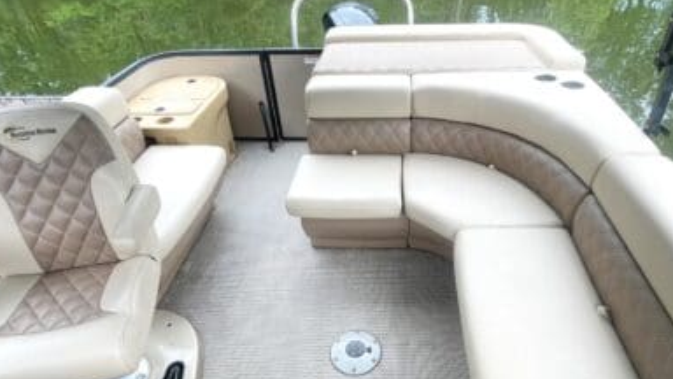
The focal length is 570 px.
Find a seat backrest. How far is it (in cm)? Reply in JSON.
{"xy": [42, 188], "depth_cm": 161.4}
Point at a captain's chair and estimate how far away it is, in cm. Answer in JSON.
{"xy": [46, 255], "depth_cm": 163.7}
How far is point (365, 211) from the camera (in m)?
1.968
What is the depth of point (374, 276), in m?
2.110
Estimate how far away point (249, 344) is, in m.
1.877
